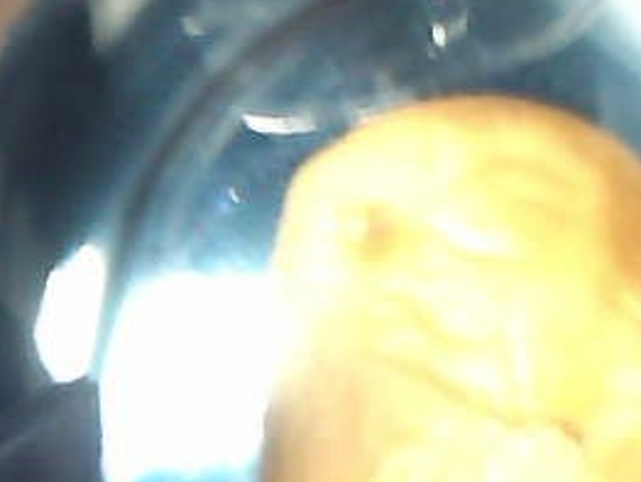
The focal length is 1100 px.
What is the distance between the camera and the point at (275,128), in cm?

17.1 cm

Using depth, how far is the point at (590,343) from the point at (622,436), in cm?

0.9 cm

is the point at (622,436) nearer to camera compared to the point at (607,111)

Yes

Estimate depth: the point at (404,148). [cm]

11.0 cm

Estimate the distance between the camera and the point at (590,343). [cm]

9.9 cm

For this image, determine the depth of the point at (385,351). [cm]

10.3 cm

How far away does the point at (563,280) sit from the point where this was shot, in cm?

10.1 cm

